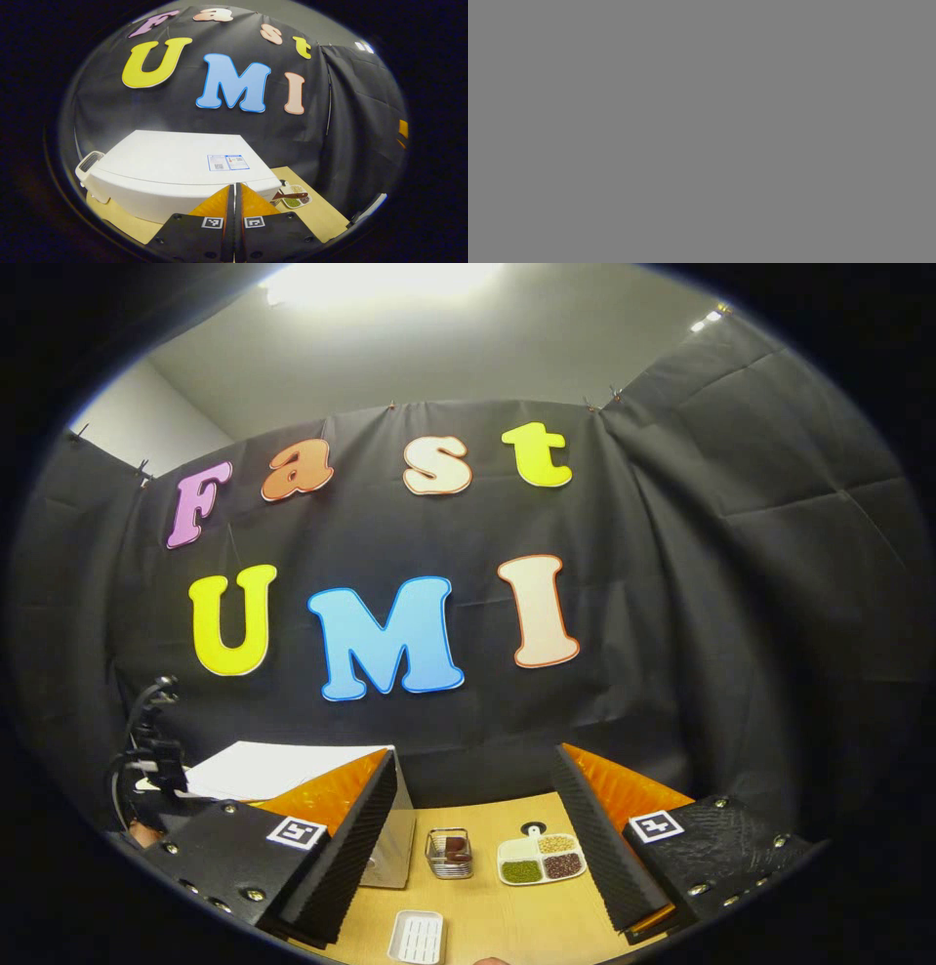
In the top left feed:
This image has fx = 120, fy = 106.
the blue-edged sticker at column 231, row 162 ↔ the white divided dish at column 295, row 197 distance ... 9 inches
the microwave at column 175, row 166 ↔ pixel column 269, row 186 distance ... 8 inches
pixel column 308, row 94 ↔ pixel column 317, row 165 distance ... 26 inches
